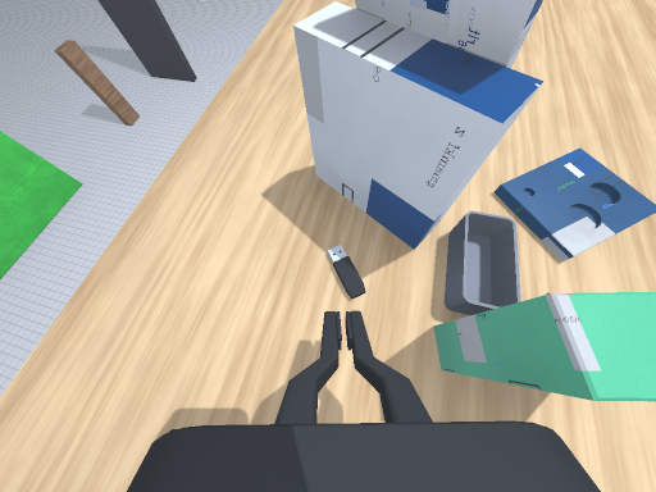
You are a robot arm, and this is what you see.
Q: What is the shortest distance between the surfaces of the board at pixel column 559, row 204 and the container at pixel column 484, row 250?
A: Roughly 34 mm
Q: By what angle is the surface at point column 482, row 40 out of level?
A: Roughly 64°
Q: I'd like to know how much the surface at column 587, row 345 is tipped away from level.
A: Roughly 0°
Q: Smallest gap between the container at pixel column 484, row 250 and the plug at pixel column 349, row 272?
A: Roughly 58 mm
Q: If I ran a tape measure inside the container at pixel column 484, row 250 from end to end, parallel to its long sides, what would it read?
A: Roughly 64 mm
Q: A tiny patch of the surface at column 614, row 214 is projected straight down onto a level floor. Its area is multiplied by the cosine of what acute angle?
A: Roughly 0°
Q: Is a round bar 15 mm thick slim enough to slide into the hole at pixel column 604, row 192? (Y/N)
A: Y
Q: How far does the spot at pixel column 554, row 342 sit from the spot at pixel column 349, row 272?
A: Roughly 119 mm
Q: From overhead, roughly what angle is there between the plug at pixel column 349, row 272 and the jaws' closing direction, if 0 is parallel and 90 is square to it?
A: Roughly 66°
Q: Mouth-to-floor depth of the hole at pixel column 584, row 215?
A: Roughly 4 mm
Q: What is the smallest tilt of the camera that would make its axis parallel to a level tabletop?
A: Roughly 65°
